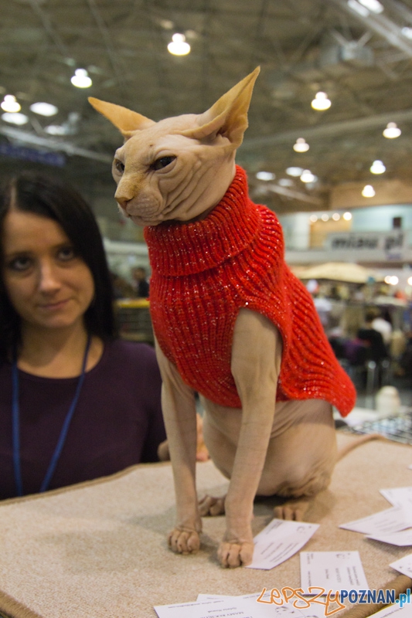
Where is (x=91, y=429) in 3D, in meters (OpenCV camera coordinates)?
(-0.27, 0.29, 1.20)

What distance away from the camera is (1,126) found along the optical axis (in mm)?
5594

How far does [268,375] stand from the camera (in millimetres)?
806

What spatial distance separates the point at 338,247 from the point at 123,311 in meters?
4.55

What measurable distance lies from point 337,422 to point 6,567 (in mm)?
1203

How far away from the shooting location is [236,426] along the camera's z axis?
2.95 feet

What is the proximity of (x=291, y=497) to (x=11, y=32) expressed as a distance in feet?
15.0

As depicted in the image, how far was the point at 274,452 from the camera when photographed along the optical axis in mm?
930

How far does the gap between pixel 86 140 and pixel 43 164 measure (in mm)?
488

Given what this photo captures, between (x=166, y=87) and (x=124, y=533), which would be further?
(x=166, y=87)

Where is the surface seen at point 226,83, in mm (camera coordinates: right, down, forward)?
(190, -2059, 4621)

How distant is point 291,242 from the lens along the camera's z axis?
10.2 feet

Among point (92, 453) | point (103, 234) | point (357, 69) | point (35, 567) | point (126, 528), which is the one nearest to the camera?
point (35, 567)

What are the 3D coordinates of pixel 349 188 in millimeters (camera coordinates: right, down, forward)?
(1667, -1394, 5883)

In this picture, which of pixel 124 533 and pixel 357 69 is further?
pixel 357 69

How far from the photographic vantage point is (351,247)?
6.21 metres

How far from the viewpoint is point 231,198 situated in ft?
2.56

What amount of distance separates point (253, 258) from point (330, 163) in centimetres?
594

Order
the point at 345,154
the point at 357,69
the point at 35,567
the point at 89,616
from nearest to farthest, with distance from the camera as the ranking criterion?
the point at 89,616 → the point at 35,567 → the point at 357,69 → the point at 345,154

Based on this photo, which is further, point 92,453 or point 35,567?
point 92,453

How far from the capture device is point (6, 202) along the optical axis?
1153 millimetres

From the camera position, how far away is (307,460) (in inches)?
37.6

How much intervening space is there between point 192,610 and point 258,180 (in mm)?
4051
